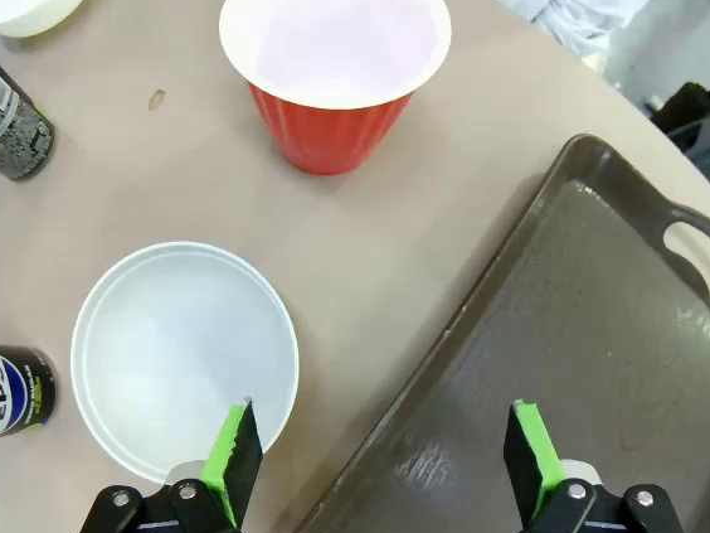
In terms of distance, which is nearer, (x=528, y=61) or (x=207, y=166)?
(x=207, y=166)

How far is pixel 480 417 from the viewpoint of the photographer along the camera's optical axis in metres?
0.243

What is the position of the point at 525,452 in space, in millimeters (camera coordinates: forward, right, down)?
(108, 45, 49)

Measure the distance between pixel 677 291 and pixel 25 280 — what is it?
445 mm

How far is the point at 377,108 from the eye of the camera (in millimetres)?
169

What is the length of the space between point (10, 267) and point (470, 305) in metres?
0.287

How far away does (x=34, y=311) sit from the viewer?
0.769ft

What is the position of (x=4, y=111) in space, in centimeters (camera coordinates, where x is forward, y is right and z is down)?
(18.9, -19.5, -8.8)

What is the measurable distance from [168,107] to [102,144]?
50 millimetres

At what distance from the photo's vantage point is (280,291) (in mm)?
250

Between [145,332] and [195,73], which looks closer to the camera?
[145,332]

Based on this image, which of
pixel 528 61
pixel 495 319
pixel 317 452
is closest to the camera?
pixel 317 452

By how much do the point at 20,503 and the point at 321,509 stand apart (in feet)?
0.664

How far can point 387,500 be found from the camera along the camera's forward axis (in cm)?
22.8

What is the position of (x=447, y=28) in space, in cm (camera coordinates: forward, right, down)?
(17.1, 3.8, -10.1)

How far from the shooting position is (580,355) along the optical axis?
0.254m

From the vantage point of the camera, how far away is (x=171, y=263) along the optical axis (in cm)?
21.6

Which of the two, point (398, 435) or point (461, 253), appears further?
point (461, 253)

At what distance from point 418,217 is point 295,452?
0.152 m

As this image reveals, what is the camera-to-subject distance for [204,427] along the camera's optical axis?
9.07 inches

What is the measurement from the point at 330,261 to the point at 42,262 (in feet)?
0.607

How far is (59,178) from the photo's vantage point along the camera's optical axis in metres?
0.253

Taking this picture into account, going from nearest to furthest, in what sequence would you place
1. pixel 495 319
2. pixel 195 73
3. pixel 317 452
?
pixel 317 452 < pixel 495 319 < pixel 195 73
